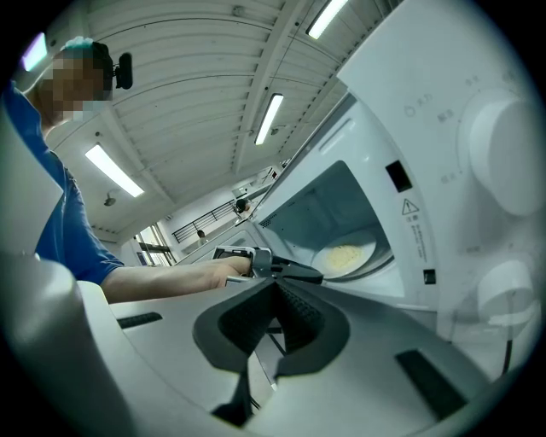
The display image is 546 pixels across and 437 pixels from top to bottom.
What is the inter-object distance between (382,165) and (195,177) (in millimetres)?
3382

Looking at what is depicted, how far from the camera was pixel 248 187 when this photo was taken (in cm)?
373.2

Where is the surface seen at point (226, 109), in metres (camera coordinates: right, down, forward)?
(-0.763, -1.701, 1.620)

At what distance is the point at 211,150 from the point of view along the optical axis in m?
2.267

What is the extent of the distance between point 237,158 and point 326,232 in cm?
306.9

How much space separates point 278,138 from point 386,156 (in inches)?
143.57

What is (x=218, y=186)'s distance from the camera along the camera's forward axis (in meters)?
3.200

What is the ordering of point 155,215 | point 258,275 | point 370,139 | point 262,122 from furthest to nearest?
point 155,215, point 262,122, point 258,275, point 370,139

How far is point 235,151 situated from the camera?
2.772m

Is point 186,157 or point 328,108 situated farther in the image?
point 328,108

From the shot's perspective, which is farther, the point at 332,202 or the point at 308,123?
the point at 308,123

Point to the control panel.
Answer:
(478, 171)

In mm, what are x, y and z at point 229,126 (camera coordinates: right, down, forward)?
(-832, -1647, 1996)

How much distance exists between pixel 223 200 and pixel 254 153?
72.14 inches

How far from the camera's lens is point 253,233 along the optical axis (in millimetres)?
331

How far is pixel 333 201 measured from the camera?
416mm

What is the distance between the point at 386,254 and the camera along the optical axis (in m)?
0.162

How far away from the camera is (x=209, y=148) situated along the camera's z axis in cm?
218.1
